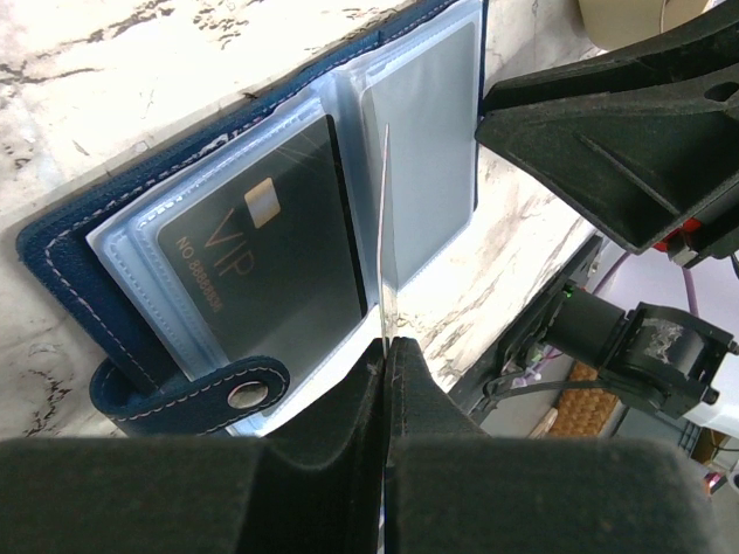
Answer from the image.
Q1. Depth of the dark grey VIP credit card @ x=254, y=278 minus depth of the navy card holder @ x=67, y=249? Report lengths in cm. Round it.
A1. 3 centimeters

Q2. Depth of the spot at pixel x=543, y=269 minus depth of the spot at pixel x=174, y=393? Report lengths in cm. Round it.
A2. 30 centimeters

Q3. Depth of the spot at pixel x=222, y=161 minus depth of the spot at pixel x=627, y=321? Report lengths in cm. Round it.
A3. -32 centimeters

